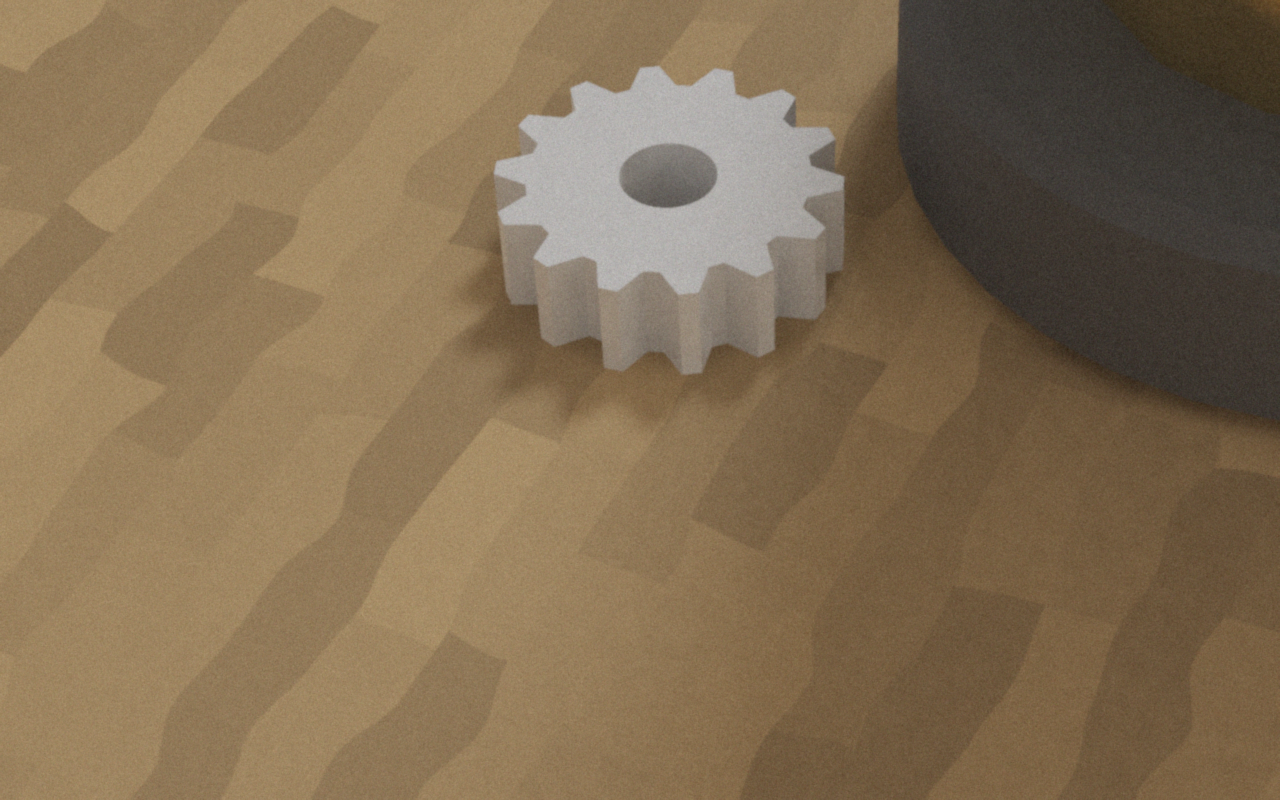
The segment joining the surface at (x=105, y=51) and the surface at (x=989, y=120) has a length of 6 inches.
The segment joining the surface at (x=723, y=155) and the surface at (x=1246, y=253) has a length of 3 inches.
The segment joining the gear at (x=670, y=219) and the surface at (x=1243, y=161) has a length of 3 inches.
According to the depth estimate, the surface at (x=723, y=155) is 17 inches from the camera.
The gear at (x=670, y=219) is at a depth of 16 inches.
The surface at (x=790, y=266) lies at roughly 16 inches from the camera.
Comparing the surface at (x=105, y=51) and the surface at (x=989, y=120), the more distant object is the surface at (x=105, y=51).
